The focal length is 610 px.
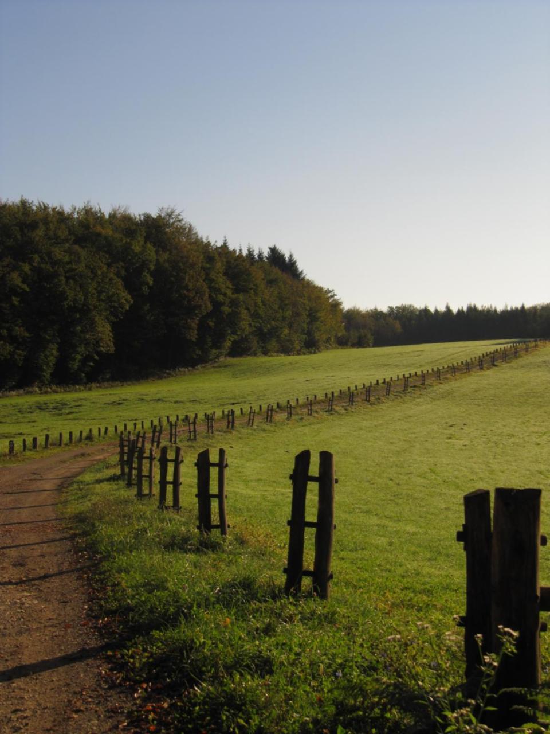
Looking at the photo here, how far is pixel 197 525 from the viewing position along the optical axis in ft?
46.0

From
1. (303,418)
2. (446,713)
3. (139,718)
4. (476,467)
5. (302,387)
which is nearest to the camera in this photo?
(446,713)

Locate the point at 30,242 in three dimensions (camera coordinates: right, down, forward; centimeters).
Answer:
(-2551, -1295, 6356)

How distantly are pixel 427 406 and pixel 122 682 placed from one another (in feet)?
150

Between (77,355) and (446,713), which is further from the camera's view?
(77,355)

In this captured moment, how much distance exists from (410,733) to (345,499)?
705 inches

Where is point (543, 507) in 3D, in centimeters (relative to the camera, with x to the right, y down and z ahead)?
(939, 491, 2125)

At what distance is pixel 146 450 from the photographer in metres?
33.8

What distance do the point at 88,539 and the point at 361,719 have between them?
9622 millimetres

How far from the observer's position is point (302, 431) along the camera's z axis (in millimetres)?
39781

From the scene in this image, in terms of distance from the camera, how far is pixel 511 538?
17.4 feet

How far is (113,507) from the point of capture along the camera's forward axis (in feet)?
56.5

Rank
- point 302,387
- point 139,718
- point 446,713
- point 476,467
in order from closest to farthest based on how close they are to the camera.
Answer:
point 446,713
point 139,718
point 476,467
point 302,387

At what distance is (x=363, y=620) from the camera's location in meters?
8.05

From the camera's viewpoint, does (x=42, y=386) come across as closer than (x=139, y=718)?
No

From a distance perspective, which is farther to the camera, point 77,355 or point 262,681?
point 77,355

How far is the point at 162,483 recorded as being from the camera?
1831cm

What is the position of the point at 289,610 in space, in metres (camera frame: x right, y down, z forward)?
(0.19, 3.29, 8.23)

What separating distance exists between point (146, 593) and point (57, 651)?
163 centimetres

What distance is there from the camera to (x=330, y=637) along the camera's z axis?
7301 mm

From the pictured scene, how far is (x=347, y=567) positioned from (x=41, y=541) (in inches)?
282

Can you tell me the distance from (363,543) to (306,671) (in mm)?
10239

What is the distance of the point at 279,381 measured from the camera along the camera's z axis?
6769 centimetres
